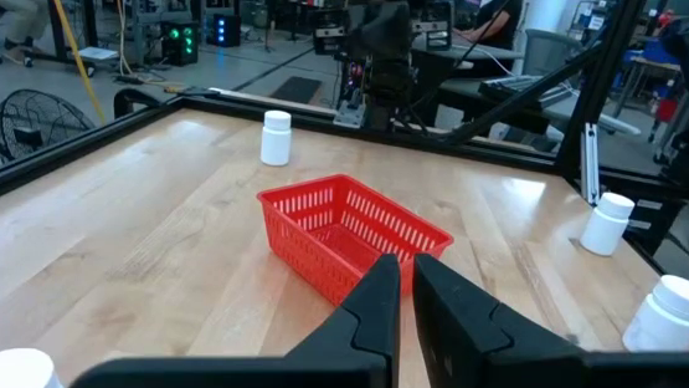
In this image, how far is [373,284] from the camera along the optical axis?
3.33 inches

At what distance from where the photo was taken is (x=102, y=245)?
0.366 metres

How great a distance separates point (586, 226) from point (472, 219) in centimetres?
14.5

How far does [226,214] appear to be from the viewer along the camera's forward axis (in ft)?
1.451

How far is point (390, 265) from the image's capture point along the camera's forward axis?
3.80 inches

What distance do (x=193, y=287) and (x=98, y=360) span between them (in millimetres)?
84

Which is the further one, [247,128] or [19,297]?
[247,128]

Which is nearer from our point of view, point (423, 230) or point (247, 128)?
point (423, 230)

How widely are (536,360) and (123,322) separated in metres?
0.314

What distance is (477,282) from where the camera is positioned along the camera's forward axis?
0.393 meters

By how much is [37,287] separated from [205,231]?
137 millimetres

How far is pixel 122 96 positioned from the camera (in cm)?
67.5

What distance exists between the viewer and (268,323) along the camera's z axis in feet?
1.015

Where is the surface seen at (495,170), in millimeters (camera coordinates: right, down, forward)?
(267, -40, 693)

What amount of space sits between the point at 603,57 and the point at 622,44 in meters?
0.031

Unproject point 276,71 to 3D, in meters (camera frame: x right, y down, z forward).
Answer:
(-0.660, -1.194, 3.967)

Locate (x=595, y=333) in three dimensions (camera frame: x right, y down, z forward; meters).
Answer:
(0.225, 0.125, 0.345)

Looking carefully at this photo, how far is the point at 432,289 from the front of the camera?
0.083 m

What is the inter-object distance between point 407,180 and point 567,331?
307 mm

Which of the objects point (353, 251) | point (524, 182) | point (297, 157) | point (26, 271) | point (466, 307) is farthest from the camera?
point (524, 182)

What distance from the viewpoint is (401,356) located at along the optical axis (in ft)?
0.977

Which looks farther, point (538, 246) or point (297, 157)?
point (297, 157)

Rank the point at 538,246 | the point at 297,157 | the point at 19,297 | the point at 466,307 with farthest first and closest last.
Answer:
1. the point at 297,157
2. the point at 538,246
3. the point at 19,297
4. the point at 466,307
